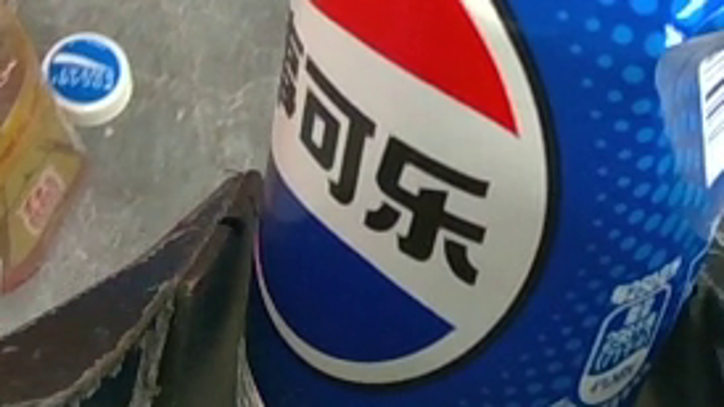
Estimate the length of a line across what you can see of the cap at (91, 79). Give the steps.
Actual size: about 3.2 cm
Edges: (71, 38), (112, 120)
Size in pixels = sqrt((112 - 71)^2 + (120 - 38)^2) = 92 px
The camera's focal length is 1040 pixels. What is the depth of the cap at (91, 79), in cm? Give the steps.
Depth = focal length * actual size / size in pixels = 1040 * 3.2 / 92 = 36.2 cm
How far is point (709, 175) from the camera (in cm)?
9.1
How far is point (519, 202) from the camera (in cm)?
8.6
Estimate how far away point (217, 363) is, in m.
0.11
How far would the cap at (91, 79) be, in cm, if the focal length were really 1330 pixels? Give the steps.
Depth = focal length * actual size / size in pixels = 1330 * 3.2 / 92 = 46.3 cm
